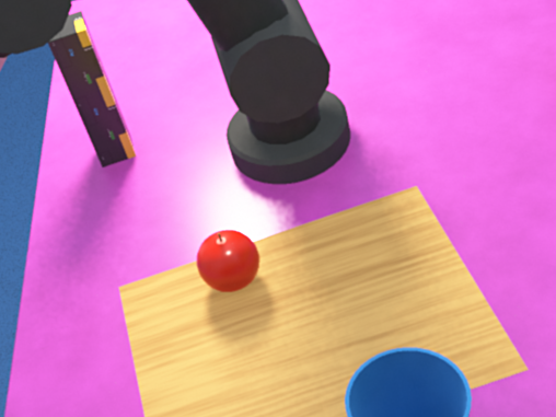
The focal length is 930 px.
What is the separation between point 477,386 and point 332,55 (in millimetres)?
501

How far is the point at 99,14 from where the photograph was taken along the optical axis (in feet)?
4.32

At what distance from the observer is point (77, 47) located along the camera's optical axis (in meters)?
0.96

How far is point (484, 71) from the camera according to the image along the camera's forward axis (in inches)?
41.48

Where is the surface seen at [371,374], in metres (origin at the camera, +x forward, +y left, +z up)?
(0.715, -0.071, -0.126)

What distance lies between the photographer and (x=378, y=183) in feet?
3.15

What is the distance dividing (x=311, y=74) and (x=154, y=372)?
12.60 inches

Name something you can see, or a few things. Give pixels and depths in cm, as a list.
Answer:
- cup [409, 409]: 74.6 cm
- box [92, 91]: 99.7 cm

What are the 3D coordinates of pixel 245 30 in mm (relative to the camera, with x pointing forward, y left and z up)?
(875, 30, 168)

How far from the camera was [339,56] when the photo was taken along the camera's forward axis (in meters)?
1.13

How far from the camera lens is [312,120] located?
3.201ft

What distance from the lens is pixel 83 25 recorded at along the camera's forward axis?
953 millimetres

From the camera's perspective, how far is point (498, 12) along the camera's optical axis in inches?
44.36
